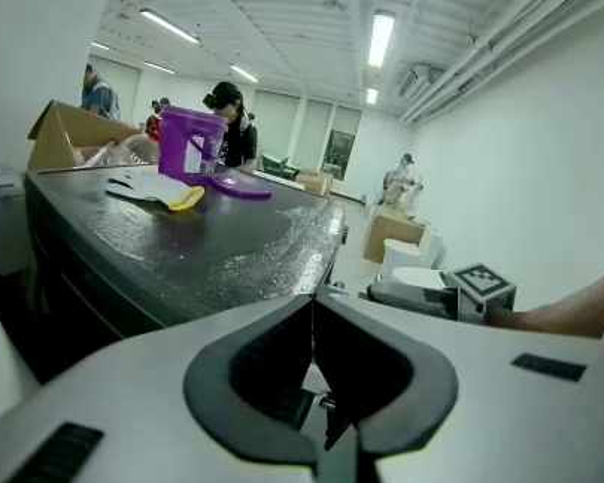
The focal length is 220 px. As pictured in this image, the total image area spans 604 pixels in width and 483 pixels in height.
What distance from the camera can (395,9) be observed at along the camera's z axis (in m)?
1.329

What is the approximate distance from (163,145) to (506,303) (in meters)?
0.660

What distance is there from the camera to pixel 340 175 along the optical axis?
4.490 metres

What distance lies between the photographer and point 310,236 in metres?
0.399

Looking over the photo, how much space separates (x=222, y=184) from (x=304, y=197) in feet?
0.796

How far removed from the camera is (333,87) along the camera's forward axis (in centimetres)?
370.6

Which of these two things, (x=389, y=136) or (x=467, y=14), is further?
(x=389, y=136)

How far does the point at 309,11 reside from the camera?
1793 millimetres

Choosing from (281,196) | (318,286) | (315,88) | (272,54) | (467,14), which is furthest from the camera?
(315,88)

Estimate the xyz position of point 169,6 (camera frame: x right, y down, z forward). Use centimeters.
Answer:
(-203.9, -326.7, 188.0)

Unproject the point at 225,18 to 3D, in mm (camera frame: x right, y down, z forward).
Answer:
(-1172, -3147, 2175)

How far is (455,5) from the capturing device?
1030 mm

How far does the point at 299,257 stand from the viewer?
0.320 meters

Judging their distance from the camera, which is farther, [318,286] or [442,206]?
[442,206]

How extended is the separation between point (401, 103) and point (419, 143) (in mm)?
913

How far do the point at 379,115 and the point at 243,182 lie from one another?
14.498ft

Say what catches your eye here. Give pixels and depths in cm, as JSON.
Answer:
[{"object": "purple lid", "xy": [236, 185], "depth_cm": 53.8}, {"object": "purple cup", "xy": [188, 140], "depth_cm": 42.4}, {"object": "desk", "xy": [236, 249], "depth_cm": 29.5}, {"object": "glove", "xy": [157, 193], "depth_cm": 35.5}]

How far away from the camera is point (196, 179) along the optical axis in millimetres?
481
